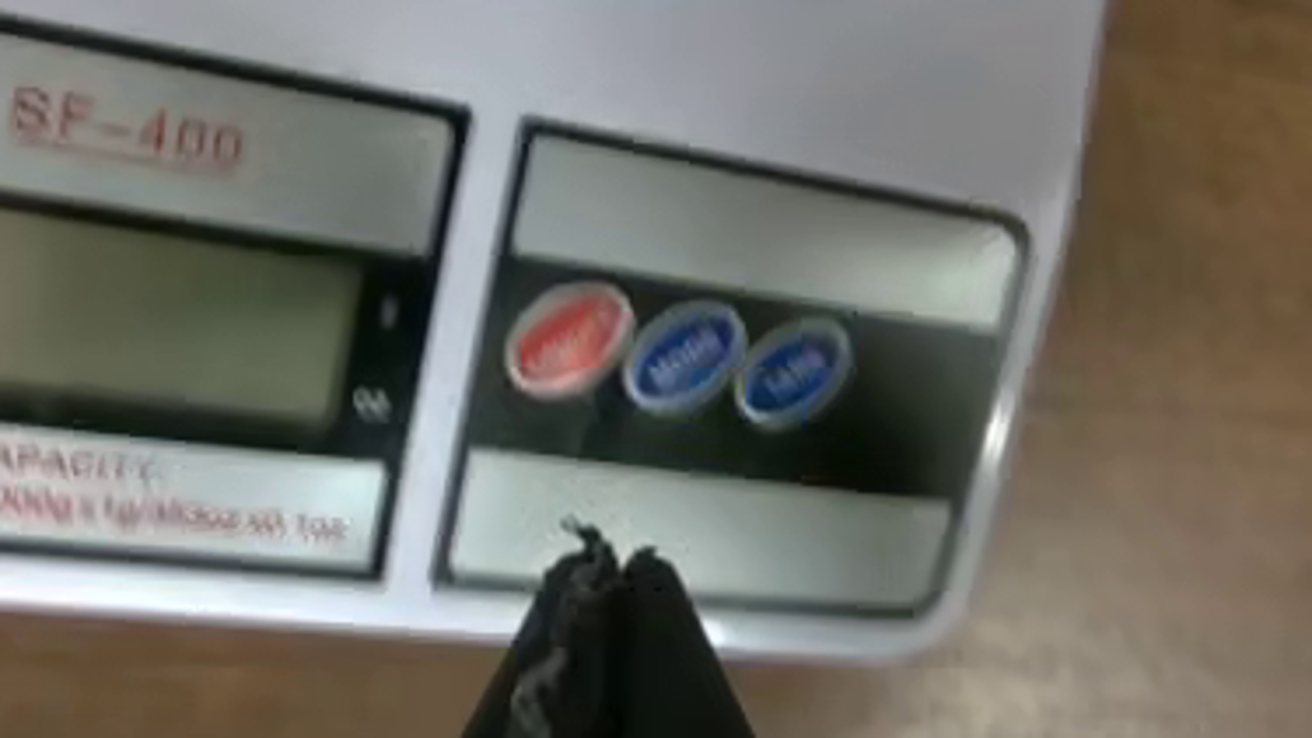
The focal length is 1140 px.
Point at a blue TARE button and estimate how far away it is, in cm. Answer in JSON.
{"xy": [683, 358], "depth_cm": 13.7}
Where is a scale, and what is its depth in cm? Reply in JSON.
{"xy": [397, 19], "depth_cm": 12.2}
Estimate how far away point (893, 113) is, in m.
0.14
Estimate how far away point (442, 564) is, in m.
0.13
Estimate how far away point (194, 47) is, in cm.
11.7
